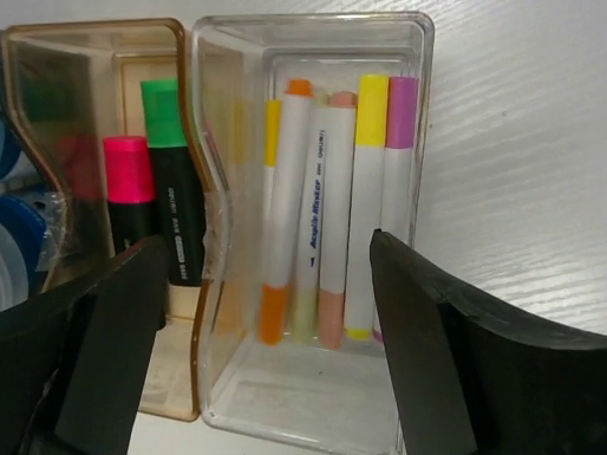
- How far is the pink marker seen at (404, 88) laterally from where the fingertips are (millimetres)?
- 56 millimetres right
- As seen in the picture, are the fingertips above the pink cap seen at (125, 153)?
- No
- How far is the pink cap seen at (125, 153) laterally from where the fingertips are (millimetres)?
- 73 millimetres left
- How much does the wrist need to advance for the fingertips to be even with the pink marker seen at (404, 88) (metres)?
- 0.074 metres
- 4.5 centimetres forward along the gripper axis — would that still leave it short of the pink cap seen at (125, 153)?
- Yes
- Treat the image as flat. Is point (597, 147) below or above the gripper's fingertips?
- Above
